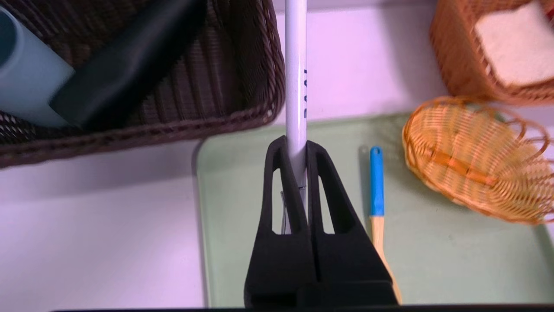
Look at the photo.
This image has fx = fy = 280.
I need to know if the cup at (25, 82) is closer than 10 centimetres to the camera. no
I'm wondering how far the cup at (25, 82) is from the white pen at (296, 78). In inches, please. 9.2 inches
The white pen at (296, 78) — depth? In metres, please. 0.117 metres
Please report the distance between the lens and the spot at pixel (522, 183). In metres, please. 0.318 metres
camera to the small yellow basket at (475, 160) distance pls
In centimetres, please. 32.9 centimetres
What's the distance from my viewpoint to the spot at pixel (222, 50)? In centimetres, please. 35.6 centimetres
